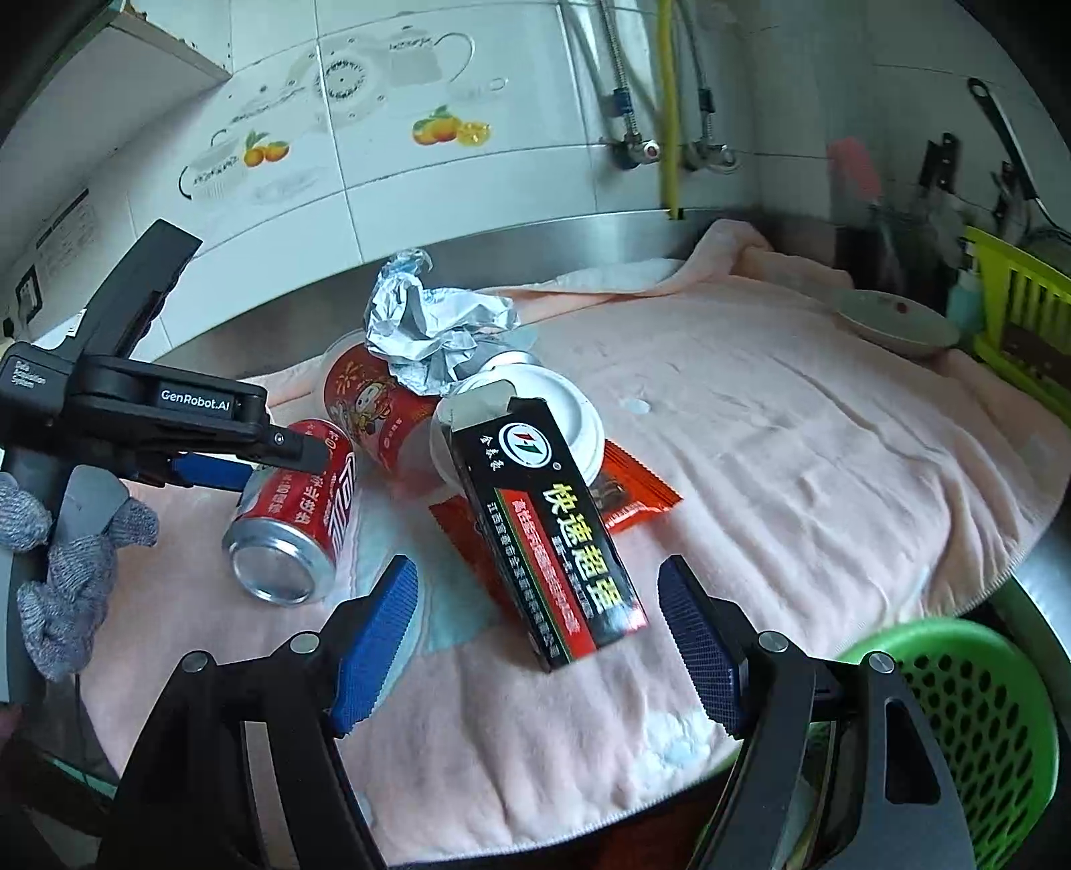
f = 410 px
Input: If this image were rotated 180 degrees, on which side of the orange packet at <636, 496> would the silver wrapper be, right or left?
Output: right
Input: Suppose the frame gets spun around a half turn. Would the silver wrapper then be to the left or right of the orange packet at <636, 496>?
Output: right
